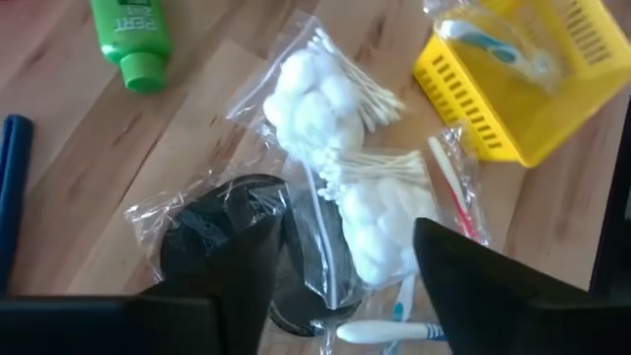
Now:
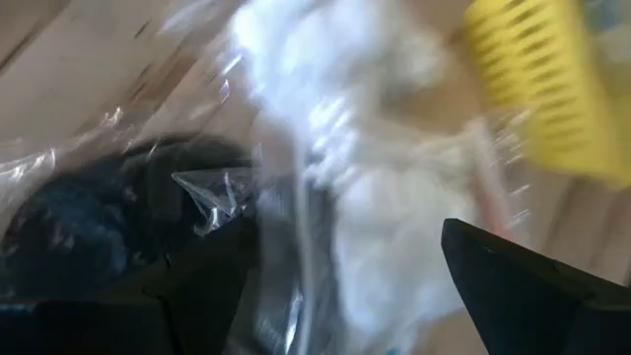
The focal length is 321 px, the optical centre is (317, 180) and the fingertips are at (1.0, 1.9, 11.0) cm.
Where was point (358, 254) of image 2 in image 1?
[357, 236]
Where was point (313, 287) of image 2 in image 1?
[332, 257]
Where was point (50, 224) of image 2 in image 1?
[185, 234]
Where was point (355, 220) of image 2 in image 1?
[350, 216]
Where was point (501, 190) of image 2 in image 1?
[455, 181]
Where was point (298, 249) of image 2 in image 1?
[320, 235]
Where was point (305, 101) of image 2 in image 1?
[310, 149]
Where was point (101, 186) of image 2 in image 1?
[209, 208]
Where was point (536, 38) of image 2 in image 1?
[453, 82]
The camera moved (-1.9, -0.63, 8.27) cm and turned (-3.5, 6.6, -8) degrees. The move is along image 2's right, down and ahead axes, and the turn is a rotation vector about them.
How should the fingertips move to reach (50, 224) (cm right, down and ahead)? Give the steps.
Same point in image 1: (185, 234)
Lens distortion: small
With the camera's turn undone = (185, 234) rotated by (3.5, -6.6, 8) degrees = (135, 194)
Parallax in x = 135 − 50 = 85 px
Pixels from centre = 135 − 317 = -182 px
Depth = (focal length × move right − pixels from centre × move ahead) / parallax = (321 × (-1.9) − (-182) × 8.27) / 85 = (-609.9 − (-1505.14)) / 85 = 895.24 / 85 = 10.5 cm
Right of the camera ≈ -8.9 cm
Down from the camera ≈ 1.5 cm
Offset = (right, down, depth) − fingertips = (-8.9, 1.5, 10.5) − (1.0, 1.9, 11.0) = (-9.9, -0.4, -0.5) cm
Between the fingers? no
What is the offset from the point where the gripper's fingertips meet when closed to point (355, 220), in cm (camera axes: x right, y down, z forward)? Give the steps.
Same point in image 1: (350, 216)
Lens distortion: small
With the camera's turn undone = (350, 216) rotated by (3.5, -6.6, 8) degrees = (309, 198)
Parallax in x = 309 − 355 = -46 px
Pixels from centre = 309 − 317 = -8 px
Depth = (focal length × move right − pixels from centre × move ahead) / parallax = (321 × (-1.9) − (-8) × 8.27) / (-46) = (-609.9 − (-66.16)) / (-46) = -543.74 / (-46) = 11.8 cm
Right of the camera = (x − centre x) × depth / focal length = (355 − 317) × 11.8 / 321 = 1.4 cm
Down from the camera = (y − centre y) × depth / focal length = (220 − 180) × 11.8 / 321 = 1.5 cm
Offset = (right, down, depth) − fingertips = (1.4, 1.5, 11.8) − (1.0, 1.9, 11.0) = (0.4, -0.4, 0.8) cm
Between the fingers? maybe
